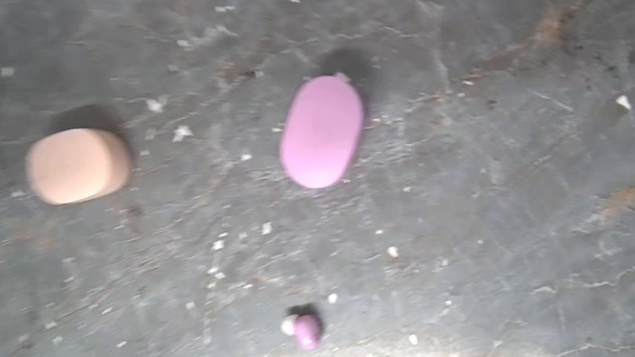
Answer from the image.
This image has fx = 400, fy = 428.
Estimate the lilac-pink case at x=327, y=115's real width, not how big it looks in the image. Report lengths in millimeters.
42 mm
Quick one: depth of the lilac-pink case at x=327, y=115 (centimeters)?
22.2 cm
